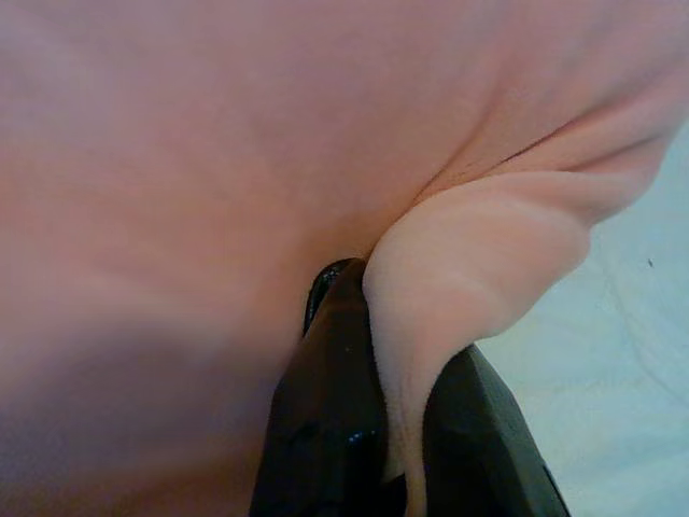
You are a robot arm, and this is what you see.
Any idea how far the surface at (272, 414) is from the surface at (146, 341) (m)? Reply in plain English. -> That's roughly 0.024 metres.
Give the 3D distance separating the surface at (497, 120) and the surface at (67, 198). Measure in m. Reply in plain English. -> My estimate is 0.074 metres.
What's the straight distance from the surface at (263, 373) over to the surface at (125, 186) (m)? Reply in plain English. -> It comes to 0.041 metres.
